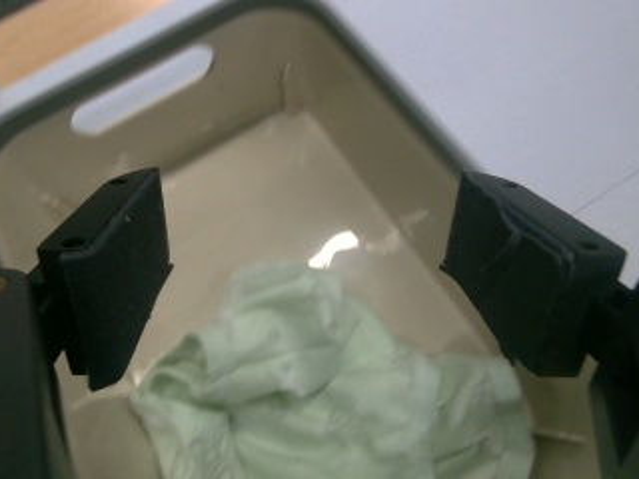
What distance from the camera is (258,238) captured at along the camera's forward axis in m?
0.26

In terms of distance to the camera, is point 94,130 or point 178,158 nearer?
point 94,130

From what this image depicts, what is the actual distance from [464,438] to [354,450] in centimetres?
5.0

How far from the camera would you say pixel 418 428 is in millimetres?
201

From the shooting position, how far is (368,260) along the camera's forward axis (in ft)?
0.83

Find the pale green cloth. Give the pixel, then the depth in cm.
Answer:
(326,390), 20.6 cm

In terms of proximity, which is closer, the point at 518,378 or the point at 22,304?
the point at 22,304

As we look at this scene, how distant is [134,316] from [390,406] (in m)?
0.15

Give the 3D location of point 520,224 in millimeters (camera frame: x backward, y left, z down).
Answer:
(-90, -40, -3)

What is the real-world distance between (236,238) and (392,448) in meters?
0.14

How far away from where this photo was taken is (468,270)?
0.348 ft

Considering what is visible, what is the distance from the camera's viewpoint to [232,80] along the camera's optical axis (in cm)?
24.8

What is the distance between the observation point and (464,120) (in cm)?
27.7

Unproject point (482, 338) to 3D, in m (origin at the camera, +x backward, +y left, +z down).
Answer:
(-0.234, -0.084, 0.052)

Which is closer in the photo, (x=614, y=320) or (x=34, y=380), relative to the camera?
(x=34, y=380)

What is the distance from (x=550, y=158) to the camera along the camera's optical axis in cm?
26.8

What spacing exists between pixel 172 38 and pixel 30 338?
0.614ft

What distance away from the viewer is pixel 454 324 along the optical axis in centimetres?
23.9
